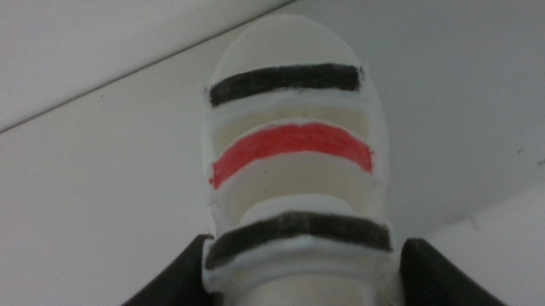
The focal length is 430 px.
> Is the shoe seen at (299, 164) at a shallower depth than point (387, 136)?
Yes.
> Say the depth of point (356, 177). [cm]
9.8 centimetres.
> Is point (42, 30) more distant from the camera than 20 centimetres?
No.
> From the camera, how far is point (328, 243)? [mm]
86 millimetres.
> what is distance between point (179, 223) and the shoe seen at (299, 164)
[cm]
6.7 centimetres.
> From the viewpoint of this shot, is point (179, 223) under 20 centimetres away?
Yes.
